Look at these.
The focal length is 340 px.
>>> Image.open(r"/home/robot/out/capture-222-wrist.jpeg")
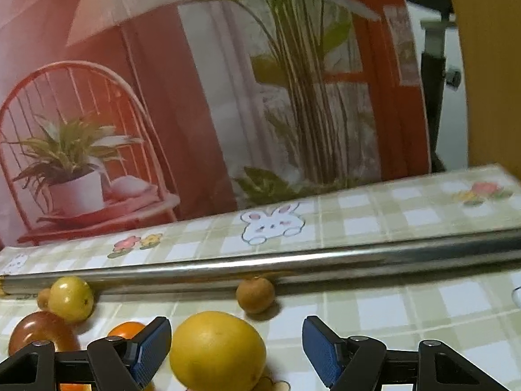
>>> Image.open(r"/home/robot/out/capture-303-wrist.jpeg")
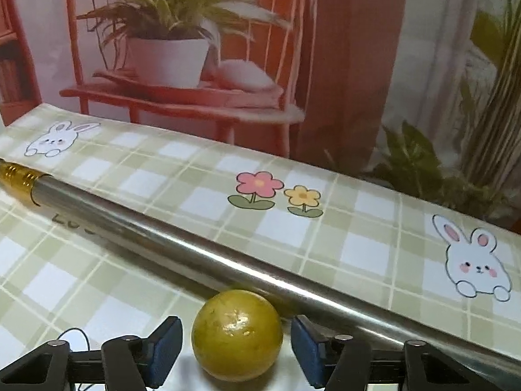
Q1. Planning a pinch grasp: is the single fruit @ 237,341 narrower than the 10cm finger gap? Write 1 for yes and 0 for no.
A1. 1

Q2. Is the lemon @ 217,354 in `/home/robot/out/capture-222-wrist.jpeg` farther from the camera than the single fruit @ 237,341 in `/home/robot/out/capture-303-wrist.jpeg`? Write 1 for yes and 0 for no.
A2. 1

